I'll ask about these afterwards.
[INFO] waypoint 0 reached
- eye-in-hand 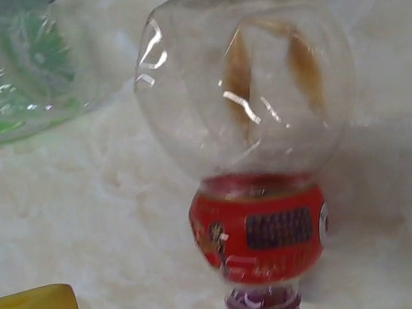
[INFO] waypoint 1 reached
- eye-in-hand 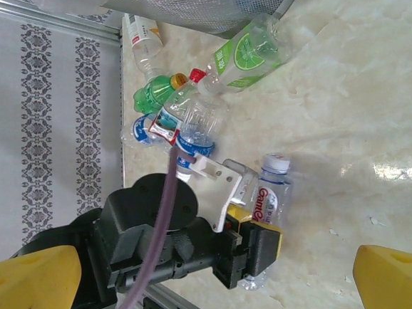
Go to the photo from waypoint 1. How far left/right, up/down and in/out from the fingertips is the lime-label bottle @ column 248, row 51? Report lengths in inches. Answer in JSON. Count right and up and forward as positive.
{"right_in": 1.7, "up_in": 1.4, "forward_in": 12.3}
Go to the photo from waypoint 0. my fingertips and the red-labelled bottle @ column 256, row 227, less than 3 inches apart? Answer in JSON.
{"result": true}
